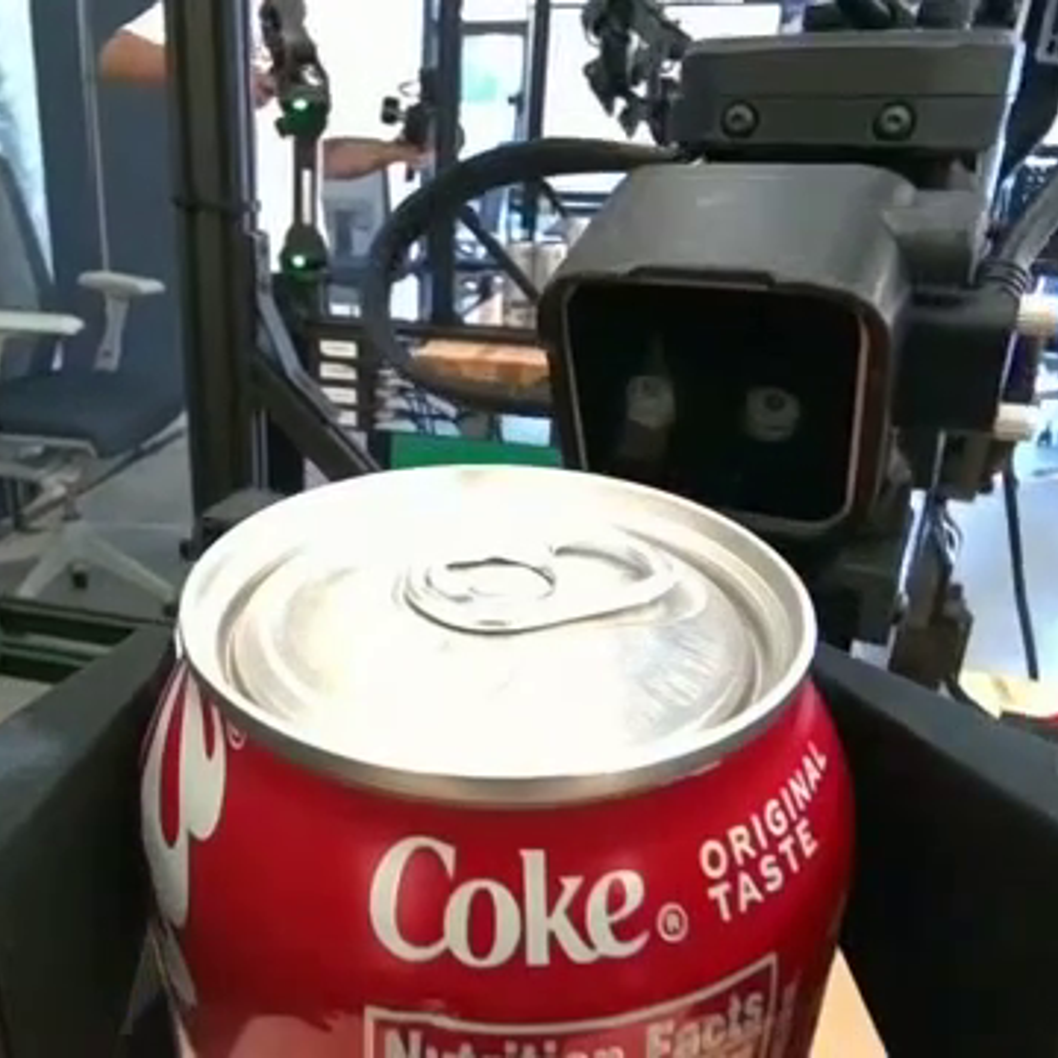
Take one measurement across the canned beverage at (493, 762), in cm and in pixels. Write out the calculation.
Real span ~ 6.1 cm
Edges: (145, 762), (841, 762)
Apparent span = 841 - 145 = 696 px
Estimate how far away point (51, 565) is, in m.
2.453
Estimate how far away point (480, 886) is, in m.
0.071
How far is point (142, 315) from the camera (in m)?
2.786
